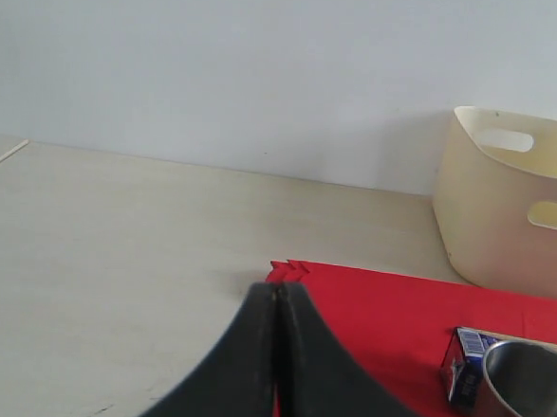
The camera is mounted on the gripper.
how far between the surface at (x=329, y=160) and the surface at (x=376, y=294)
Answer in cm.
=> 27.1
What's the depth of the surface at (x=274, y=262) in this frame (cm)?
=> 49.6
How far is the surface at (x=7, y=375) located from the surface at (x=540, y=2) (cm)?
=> 67.8
